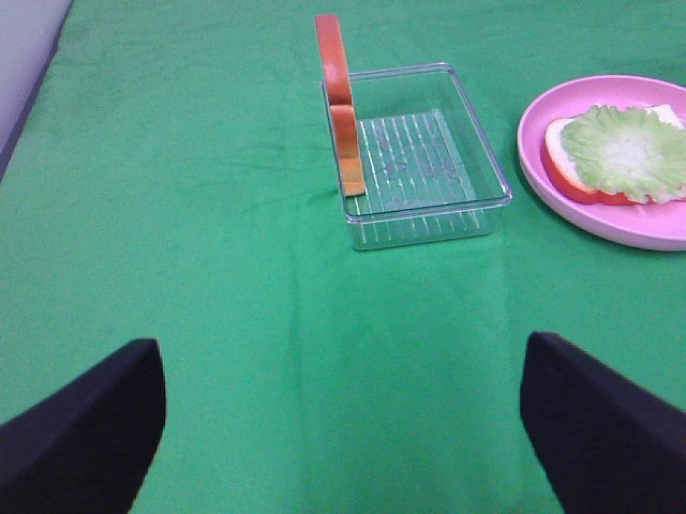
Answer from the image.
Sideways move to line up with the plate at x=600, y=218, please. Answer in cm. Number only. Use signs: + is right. 20.8
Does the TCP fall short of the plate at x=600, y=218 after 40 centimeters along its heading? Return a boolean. false
